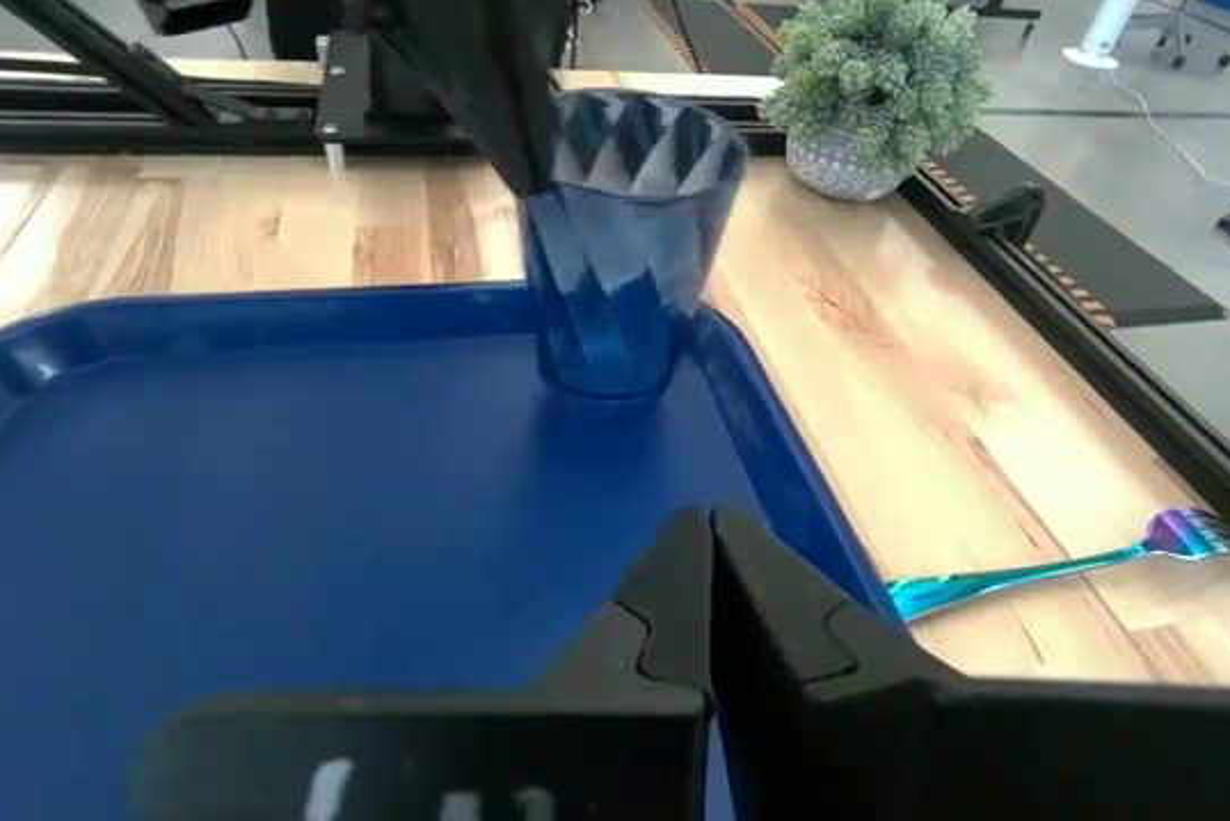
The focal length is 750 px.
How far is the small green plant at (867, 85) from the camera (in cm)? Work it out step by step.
True span ≈ 12.9 cm
Edge pixels: (783, 85), (986, 85)
Apparent span = 986 − 783 = 203 px
Depth = focal length × true span / apparent span = 750 × 12.9 / 203 = 47.7 cm
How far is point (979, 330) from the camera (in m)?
0.444
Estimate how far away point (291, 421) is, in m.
0.326
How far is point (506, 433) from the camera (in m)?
0.336
